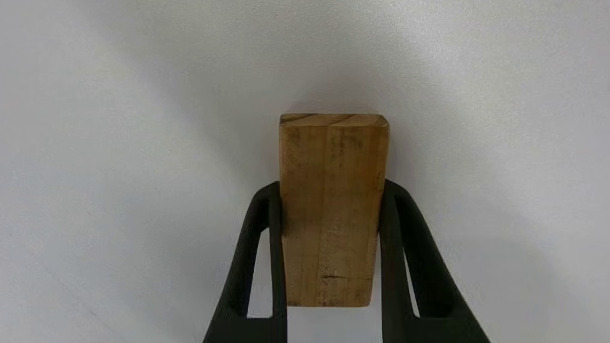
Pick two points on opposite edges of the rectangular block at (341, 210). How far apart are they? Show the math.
True size ≈ 3.4 cm
Edge pixels: (282, 210), (380, 210)
Size in pixels = 380 - 282 = 98 px
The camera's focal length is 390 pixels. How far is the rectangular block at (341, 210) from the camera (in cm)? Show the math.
Depth = focal length · true size / size in pixels = 390 · 3.4 / 98 = 13.5 cm
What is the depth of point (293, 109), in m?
0.12
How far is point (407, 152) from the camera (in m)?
0.12
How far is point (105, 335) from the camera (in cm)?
14.6
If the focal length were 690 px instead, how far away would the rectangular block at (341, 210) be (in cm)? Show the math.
Depth = focal length · true size / size in pixels = 690 · 3.4 / 98 = 23.9 cm
